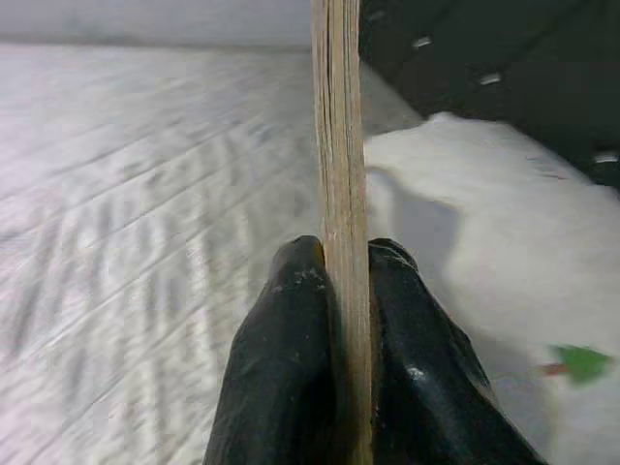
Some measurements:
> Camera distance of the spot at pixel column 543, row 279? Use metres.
0.411
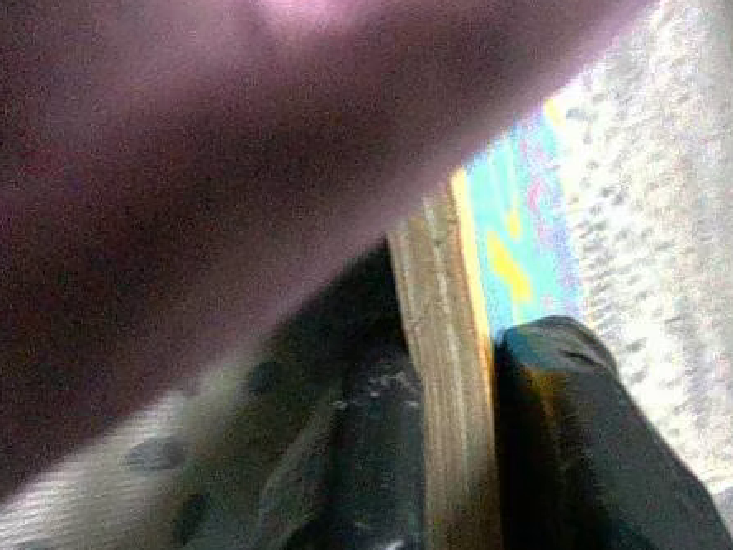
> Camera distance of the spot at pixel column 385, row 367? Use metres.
0.080
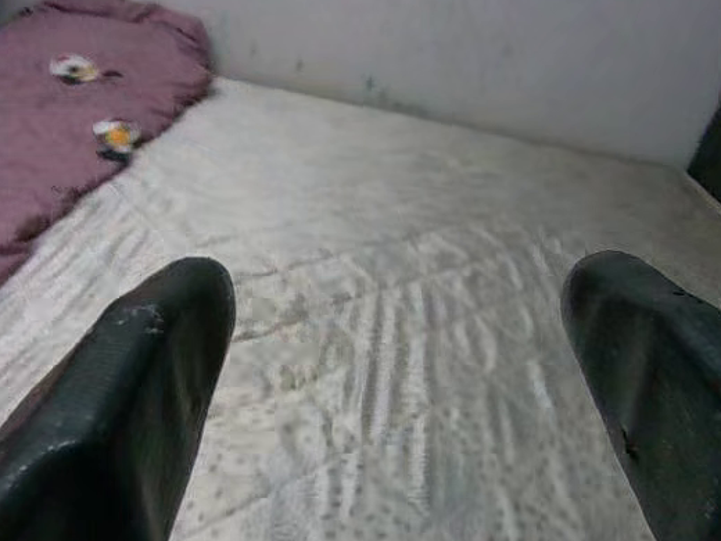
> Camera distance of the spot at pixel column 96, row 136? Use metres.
0.940
